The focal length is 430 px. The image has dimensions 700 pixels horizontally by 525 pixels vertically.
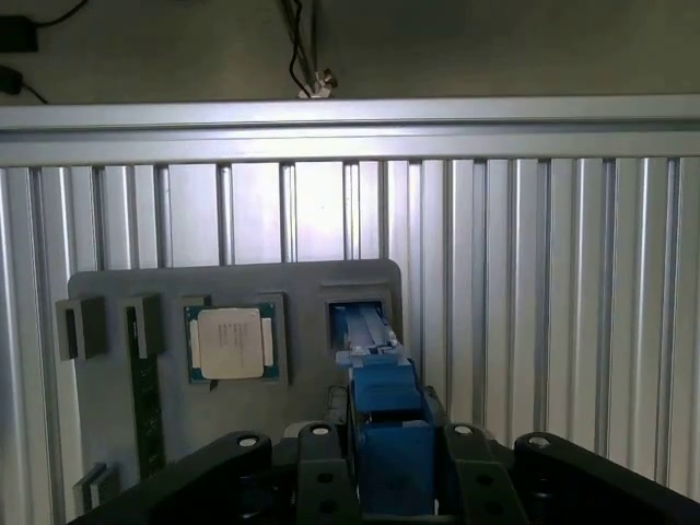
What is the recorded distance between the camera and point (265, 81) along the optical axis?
42.15 inches

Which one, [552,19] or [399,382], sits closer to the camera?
[399,382]

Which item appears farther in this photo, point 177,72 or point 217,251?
point 177,72

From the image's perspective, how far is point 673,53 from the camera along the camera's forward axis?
1058 millimetres

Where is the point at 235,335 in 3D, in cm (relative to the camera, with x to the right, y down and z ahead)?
(-6.6, 3.9, 25.0)

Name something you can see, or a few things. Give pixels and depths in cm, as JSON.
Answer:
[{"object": "disk", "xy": [384, 399], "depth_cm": 11.7}, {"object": "processor chip", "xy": [231, 342], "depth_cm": 25.0}]

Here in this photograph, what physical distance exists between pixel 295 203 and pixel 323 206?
1.7 cm

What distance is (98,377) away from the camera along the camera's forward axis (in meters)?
0.269

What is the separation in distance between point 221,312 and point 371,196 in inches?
4.48

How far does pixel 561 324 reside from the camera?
27.1cm

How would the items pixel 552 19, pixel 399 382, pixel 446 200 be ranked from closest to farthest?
pixel 399 382
pixel 446 200
pixel 552 19

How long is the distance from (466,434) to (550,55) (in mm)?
1202

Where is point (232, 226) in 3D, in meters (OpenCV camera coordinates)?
(-0.073, -0.025, 0.270)

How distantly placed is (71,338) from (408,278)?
19.9 centimetres

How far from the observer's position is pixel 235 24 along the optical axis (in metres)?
1.065

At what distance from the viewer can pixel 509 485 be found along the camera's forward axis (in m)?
0.079

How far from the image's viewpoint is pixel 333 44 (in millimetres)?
1058

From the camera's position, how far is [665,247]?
0.268 m
